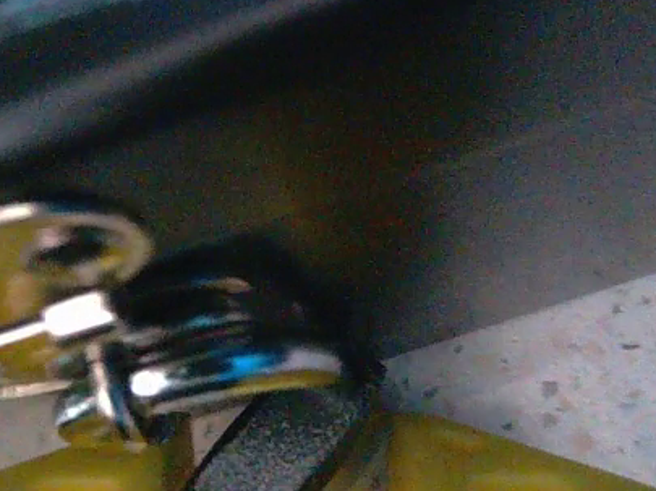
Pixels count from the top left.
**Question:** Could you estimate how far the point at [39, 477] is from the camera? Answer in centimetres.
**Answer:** 7.1 centimetres.

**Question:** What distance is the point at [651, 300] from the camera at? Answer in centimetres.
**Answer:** 10.2 centimetres.

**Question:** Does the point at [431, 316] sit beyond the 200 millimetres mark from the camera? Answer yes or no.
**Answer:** No.

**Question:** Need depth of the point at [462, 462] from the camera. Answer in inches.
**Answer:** 3.0 inches.

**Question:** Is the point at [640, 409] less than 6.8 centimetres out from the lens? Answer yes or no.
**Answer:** No.

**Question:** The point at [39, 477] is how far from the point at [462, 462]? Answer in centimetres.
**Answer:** 4.9 centimetres.

